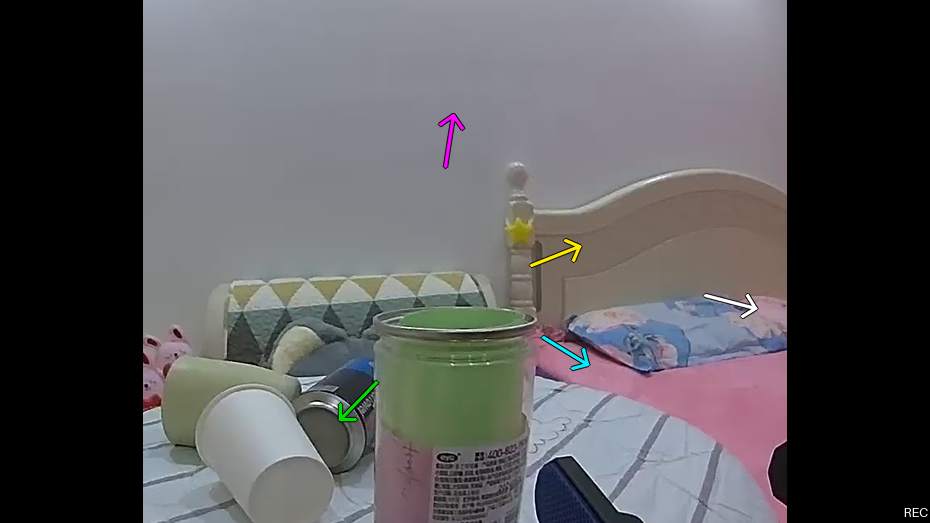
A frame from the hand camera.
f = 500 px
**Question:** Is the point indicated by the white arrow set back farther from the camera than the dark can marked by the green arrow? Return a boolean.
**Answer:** true

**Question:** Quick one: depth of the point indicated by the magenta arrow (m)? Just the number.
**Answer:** 1.43

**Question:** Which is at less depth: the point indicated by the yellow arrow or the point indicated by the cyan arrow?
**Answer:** point indicated by the cyan arrow

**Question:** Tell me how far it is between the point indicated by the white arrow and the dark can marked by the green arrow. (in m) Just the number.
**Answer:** 1.63

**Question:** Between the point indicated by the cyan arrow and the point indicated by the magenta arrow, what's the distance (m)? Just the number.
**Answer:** 0.78

